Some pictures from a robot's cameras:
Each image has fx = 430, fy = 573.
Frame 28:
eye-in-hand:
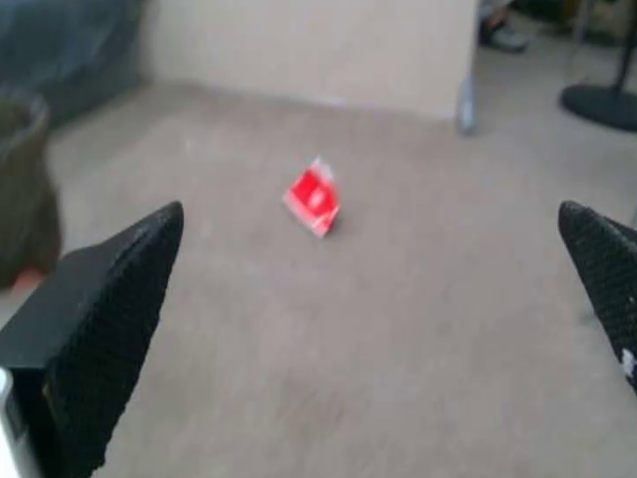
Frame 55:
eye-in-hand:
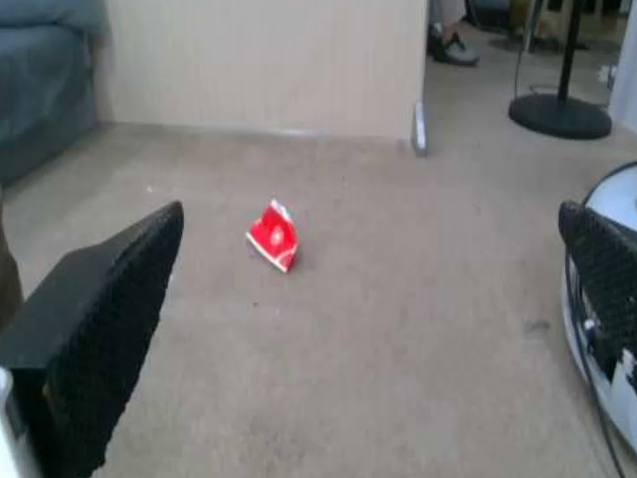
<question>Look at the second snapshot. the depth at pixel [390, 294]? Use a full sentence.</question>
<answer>The distance between the lens and pixel [390, 294] is 90 cm.</answer>
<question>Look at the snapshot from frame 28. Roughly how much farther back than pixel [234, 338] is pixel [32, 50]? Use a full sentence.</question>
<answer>The difference in camera distance, pixel [32, 50] minus pixel [234, 338], is 45 cm.</answer>
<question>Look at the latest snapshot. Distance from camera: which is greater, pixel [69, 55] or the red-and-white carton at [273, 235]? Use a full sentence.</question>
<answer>Looking at pixel [69, 55] and the red-and-white carton at [273, 235], the one further back is pixel [69, 55].</answer>
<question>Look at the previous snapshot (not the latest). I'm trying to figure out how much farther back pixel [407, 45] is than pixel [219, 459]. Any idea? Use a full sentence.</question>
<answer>Along the viewing axis, pixel [407, 45] lies beyond pixel [219, 459] by 93 cm.</answer>
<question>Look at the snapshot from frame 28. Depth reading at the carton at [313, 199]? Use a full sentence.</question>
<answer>The distance between the lens and the carton at [313, 199] is 95 cm.</answer>
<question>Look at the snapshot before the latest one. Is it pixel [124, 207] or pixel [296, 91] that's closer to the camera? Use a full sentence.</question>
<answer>Of pixel [124, 207] and pixel [296, 91], the lower depth value goes to pixel [124, 207].</answer>
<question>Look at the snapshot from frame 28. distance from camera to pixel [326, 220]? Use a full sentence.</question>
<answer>The distance between the lens and pixel [326, 220] is 91 cm.</answer>
